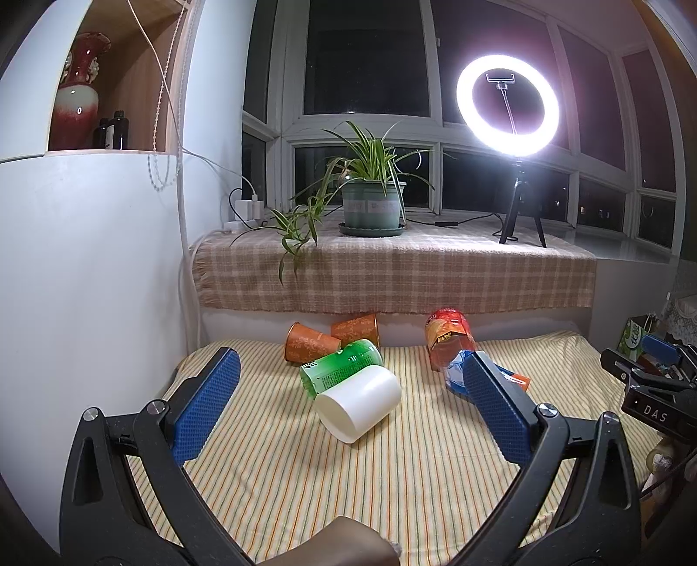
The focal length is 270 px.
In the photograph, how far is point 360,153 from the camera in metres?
0.54

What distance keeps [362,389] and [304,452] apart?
108 mm

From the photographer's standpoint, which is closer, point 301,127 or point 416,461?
point 416,461

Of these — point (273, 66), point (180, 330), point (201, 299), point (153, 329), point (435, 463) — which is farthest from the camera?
point (273, 66)

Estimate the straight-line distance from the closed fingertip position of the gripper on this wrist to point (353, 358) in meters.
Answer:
0.25

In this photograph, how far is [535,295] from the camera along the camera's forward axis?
0.47m

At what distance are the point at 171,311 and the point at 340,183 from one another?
41.2 cm

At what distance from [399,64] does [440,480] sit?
1.43m

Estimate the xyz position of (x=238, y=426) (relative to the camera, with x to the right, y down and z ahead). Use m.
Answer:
(-0.148, 0.201, 0.295)

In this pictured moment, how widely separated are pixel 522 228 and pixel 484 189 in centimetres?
46.3

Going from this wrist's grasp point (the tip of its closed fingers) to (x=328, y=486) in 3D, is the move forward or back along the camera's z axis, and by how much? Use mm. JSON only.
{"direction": "forward", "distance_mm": 91}

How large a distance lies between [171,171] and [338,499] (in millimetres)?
582

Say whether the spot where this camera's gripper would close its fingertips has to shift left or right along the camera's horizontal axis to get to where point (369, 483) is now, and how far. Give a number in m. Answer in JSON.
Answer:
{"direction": "right", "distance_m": 0.022}

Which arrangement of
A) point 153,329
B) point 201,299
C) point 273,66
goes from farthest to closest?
point 273,66, point 201,299, point 153,329

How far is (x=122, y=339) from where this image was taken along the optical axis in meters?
0.30

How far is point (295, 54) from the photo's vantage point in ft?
2.99

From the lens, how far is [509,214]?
49.9cm

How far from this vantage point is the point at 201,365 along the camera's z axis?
414 millimetres

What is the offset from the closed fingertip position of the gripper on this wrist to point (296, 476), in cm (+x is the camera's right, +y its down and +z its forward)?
(-5.8, 18.7, 10.1)

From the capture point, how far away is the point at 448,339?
1.290 ft

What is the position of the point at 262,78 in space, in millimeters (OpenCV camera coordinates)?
(-376, -855, 881)

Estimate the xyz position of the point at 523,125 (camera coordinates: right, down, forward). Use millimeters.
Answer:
(400, -346, 446)

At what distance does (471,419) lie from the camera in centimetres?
30.5

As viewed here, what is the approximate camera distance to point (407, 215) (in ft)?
3.71

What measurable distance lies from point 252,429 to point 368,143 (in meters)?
0.56

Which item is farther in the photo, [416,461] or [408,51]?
[408,51]

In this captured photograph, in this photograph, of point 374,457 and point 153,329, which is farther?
point 153,329
